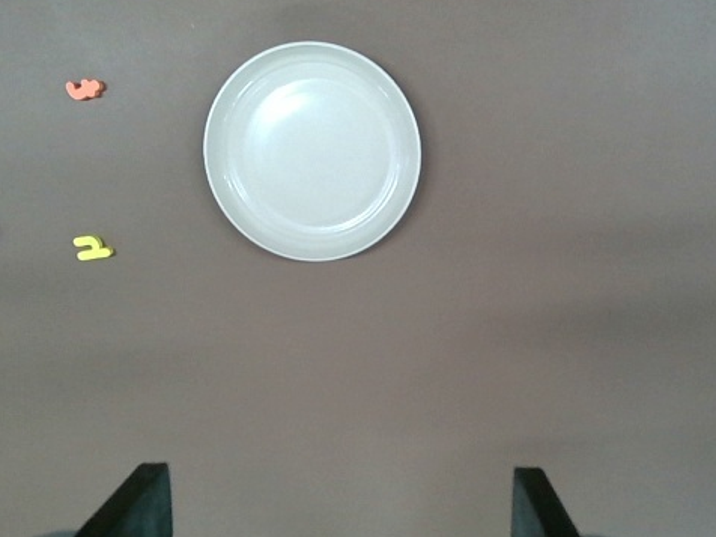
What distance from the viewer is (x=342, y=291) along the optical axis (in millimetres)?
594

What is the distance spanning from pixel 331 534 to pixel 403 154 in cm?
43.9

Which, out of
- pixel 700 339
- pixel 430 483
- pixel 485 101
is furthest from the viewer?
pixel 430 483

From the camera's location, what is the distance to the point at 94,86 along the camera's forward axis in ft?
1.808

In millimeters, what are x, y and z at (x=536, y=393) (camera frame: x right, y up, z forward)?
(190, -133, 610)

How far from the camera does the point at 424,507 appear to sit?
0.653 m

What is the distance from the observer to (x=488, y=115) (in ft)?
1.777

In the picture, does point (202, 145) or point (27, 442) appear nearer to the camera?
point (202, 145)

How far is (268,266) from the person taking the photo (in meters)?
0.593

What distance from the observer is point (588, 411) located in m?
0.611

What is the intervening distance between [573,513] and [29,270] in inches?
25.33

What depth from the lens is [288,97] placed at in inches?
21.40

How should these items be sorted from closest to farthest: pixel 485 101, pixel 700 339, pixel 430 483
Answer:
pixel 485 101, pixel 700 339, pixel 430 483

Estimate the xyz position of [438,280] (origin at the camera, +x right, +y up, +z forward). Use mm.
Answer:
(82, -12, 585)

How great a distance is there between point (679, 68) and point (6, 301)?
70.4cm

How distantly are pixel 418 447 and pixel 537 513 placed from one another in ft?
1.748

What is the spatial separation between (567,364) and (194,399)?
1.311ft

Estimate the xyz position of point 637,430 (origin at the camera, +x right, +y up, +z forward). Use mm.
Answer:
(303, -176, 613)

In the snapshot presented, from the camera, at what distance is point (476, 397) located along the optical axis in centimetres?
61.5

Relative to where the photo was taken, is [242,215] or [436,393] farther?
[436,393]

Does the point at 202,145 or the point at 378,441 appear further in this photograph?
the point at 378,441

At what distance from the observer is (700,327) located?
0.580m

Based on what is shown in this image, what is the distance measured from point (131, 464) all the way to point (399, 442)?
0.301 meters
